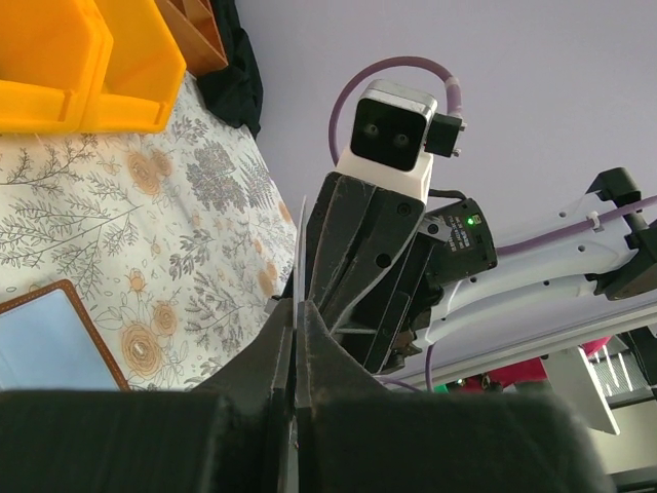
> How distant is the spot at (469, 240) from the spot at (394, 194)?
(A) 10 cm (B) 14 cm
(A)
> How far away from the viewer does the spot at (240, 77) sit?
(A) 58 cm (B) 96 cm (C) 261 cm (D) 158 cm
(A)
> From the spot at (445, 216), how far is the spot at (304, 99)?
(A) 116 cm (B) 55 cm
(B)
